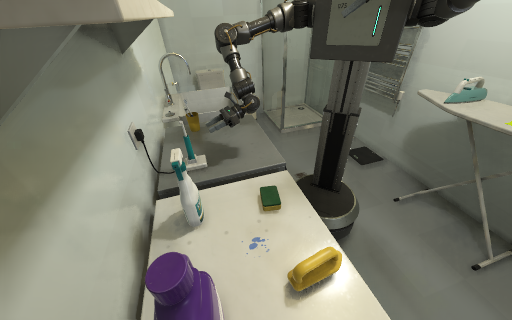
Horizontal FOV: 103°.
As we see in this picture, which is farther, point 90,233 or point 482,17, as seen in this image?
point 482,17

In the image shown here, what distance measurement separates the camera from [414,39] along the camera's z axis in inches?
67.15

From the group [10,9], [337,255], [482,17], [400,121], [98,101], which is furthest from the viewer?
[400,121]

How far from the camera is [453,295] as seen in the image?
1.22m

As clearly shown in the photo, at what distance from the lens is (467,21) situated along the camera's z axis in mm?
1433

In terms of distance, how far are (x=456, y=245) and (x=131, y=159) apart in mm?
2120

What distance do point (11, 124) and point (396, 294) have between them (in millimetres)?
1759

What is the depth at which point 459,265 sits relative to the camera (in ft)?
4.44

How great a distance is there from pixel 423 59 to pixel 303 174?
1.45m

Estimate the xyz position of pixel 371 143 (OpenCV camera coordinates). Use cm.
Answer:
(142.1, -20.3, 250.0)

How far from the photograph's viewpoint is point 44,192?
0.33 metres

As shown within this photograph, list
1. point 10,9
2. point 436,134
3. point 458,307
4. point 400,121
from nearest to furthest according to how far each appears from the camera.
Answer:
1. point 10,9
2. point 458,307
3. point 436,134
4. point 400,121

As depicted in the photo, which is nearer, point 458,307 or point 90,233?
point 90,233

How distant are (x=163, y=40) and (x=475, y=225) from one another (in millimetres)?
3649

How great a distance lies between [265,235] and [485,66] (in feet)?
6.32

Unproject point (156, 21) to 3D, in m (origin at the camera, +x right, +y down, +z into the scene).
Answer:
(-1.126, -1.567, 2.298)

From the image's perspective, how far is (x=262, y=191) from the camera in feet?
2.48

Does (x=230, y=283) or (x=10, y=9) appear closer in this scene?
(x=10, y=9)

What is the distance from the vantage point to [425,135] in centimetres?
186.6

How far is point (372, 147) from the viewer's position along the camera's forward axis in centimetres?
249.8

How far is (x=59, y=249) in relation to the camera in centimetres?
33.6

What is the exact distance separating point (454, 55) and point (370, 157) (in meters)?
1.11

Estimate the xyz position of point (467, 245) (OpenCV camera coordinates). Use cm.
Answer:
(152.0, 61.5, 146.0)
